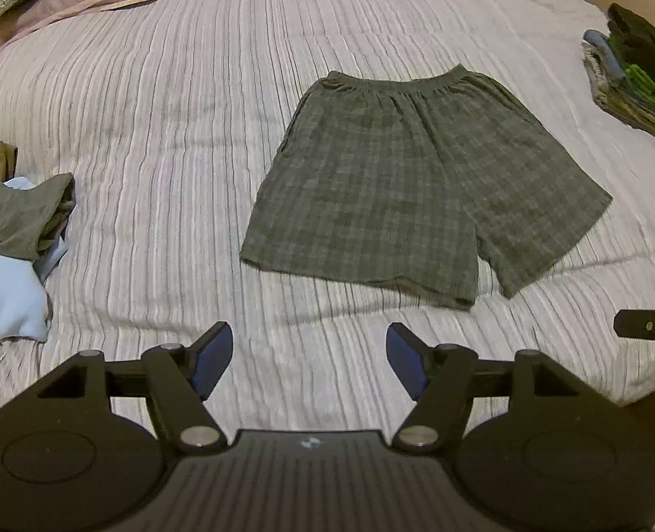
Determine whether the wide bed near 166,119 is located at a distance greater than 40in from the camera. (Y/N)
N
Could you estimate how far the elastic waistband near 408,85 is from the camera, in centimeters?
Maybe 53.7cm.
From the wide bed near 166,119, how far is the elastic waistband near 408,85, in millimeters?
Best guess: 387mm.
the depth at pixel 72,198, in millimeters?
447mm.
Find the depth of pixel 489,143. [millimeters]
Looks like 497mm.
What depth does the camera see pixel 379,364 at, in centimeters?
Roughly 35.4cm from the viewpoint.
